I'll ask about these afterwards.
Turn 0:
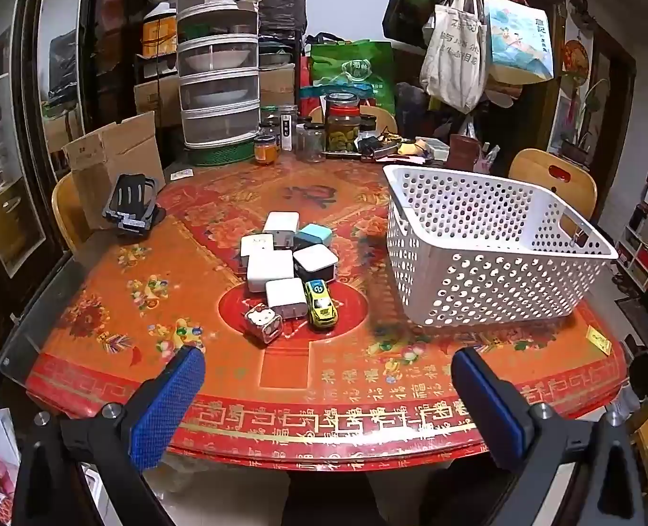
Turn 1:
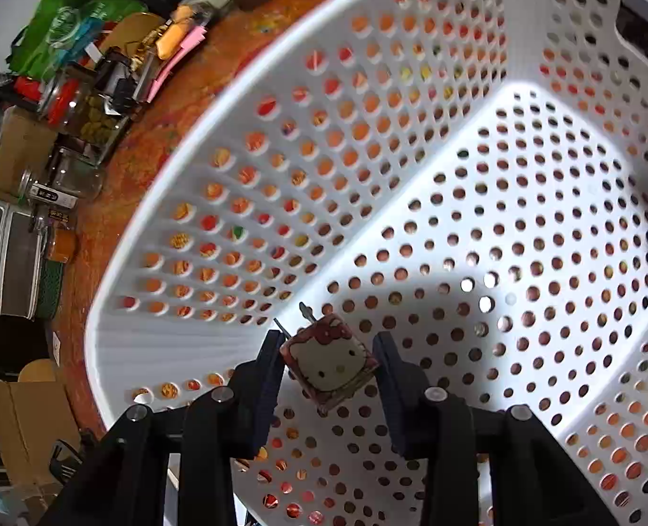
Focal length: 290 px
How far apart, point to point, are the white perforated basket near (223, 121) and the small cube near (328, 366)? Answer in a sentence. The straight-line distance between the white perforated basket near (223, 121) and the small cube near (328, 366) is 0.091 meters.
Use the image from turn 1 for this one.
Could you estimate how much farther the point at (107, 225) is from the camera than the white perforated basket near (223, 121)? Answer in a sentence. The range offset of the point at (107, 225) beyond the white perforated basket near (223, 121) is 0.266 meters.
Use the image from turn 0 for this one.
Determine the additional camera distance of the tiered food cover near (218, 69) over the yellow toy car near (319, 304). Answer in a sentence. The distance from the camera to the tiered food cover near (218, 69) exceeds that to the yellow toy car near (319, 304) by 0.317 meters.
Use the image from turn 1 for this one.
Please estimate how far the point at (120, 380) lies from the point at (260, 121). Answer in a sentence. Measured in 3D, the distance from the point at (120, 380) to the point at (260, 121) is 0.115 meters.
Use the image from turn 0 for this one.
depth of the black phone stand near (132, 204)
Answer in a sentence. The black phone stand near (132, 204) lies at roughly 0.456 meters from the camera.
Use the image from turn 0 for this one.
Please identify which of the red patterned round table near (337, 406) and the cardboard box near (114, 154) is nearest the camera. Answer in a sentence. Comparing how far the red patterned round table near (337, 406) and the cardboard box near (114, 154) are from the camera, the nearer is the red patterned round table.
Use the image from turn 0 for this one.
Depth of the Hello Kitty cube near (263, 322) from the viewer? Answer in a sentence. The Hello Kitty cube near (263, 322) sits 0.286 meters from the camera.
